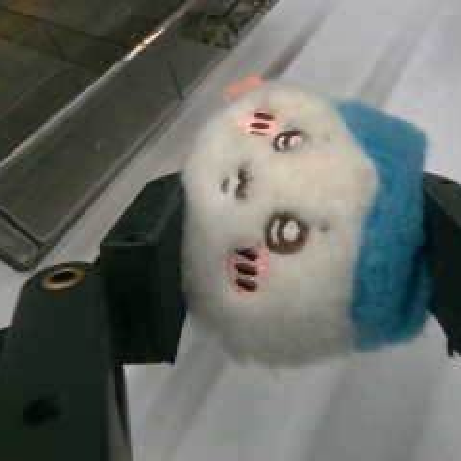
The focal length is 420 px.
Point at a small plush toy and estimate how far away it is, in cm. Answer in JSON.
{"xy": [308, 283], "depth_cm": 7.7}
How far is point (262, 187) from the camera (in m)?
0.079
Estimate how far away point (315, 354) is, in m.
0.086
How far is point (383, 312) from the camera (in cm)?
8.1
